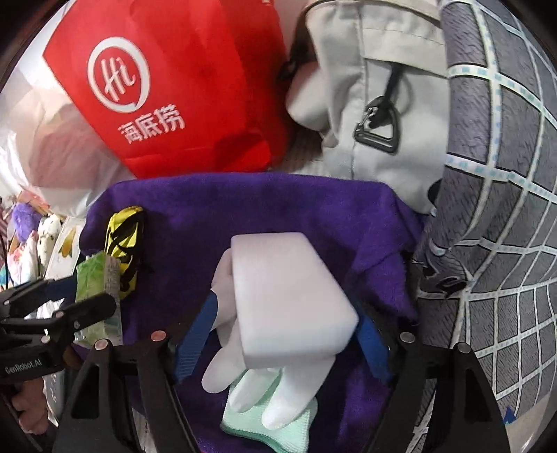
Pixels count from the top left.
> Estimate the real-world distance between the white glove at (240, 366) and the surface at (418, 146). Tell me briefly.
Roughly 178 mm in a straight line.
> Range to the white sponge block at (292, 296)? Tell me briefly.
95 mm.
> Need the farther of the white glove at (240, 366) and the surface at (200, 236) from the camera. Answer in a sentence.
The surface at (200, 236) is the more distant one.
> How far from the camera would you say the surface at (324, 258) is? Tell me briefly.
Roughly 152 mm from the viewpoint.
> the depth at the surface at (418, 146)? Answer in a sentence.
The camera is 111 mm from the surface at (418, 146).
